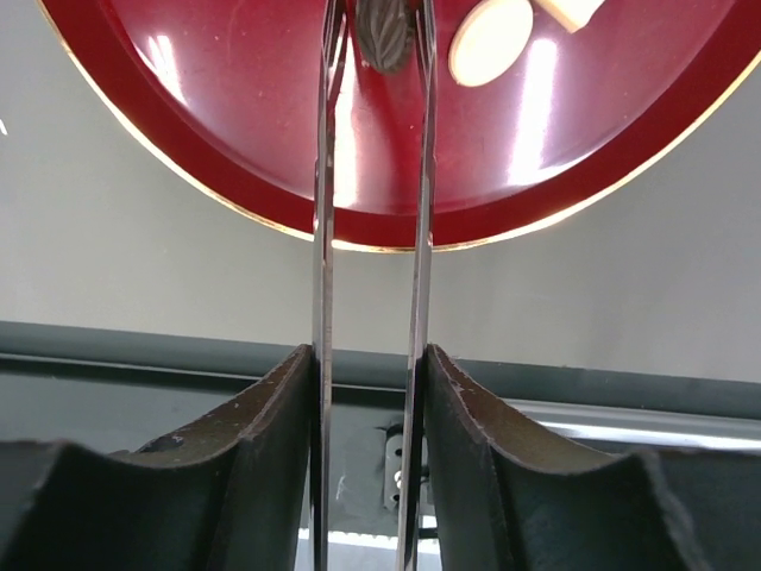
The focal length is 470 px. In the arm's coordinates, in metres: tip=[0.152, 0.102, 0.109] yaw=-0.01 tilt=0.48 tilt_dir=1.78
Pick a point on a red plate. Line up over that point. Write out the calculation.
Red plate: pixel (212, 77)
Spot straight below the gripper: (393, 248)
Gap right in the image ≈ -0.085 m
Gap up in the image ≈ 0.081 m
Image right, in the arm's axes = (cos(yaw), sin(yaw)) = (cos(-0.01), sin(-0.01)) = (1.000, -0.010)
Image up, in the arm's axes = (-sin(yaw), cos(yaw)) = (0.010, 1.000)
Move = gap right * image right + gap up * image up = -0.085 * (1.000, -0.010) + 0.081 * (0.010, 1.000) = (-0.084, 0.082) m
Goal = tip + move = (0.152, 0.102) + (-0.084, 0.082) = (0.068, 0.184) m
Length of the move = sqrt((-0.084)^2 + 0.082^2) = 0.117 m
Lined up before moving (within 0.02 m)? 0.117 >= 0.02, so no
